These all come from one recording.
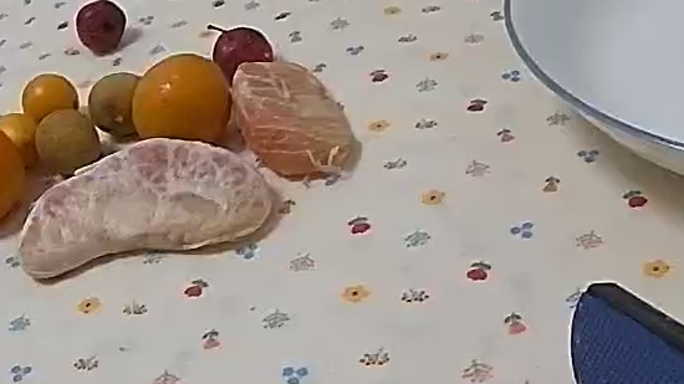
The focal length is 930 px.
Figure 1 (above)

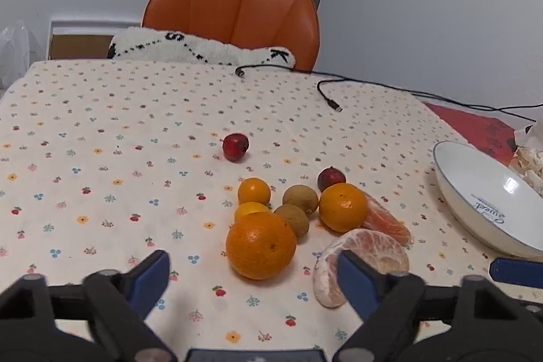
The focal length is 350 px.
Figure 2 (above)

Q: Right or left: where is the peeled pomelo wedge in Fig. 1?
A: left
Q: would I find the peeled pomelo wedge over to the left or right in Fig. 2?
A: right
